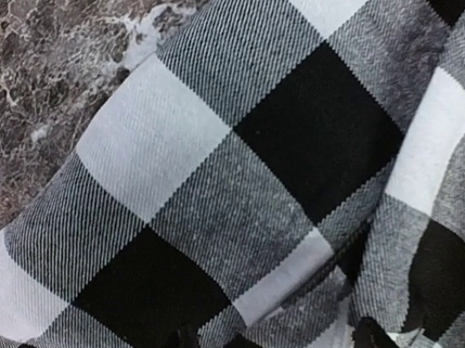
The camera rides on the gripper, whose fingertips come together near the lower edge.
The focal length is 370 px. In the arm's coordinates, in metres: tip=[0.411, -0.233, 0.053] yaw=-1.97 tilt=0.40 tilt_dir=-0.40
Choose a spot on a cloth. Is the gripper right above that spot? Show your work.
Cloth: at (380, 132)
Spot straight below the gripper: (277, 307)
Offset right in the picture ≈ 0.032 m
Offset up in the picture ≈ 0.055 m
Picture right, in the arm's axes = (cos(yaw), sin(yaw)) = (cos(-1.97), sin(-1.97)) = (-0.389, -0.921)
Picture up, in the arm's axes = (-sin(yaw), cos(yaw)) = (0.921, -0.389)
Move = offset right · picture right + offset up · picture up = 0.032 · (-0.389, -0.921) + 0.055 · (0.921, -0.389) = (0.038, -0.051) m
New position = tip + move = (0.411, -0.233) + (0.038, -0.051) = (0.449, -0.284) m
Length of the move = √(0.038² + (-0.051)²) = 0.064 m
Lined up (within 0.02 m)? 0.064 ≥ 0.02, so no
